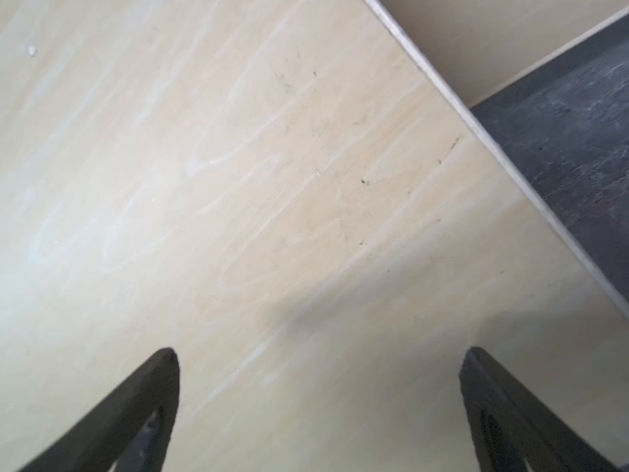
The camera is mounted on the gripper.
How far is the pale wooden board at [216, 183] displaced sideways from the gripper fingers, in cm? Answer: Left by 4.4 centimeters
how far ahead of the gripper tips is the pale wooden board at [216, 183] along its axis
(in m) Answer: About 0.057 meters
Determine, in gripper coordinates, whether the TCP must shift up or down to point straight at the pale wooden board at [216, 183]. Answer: Up
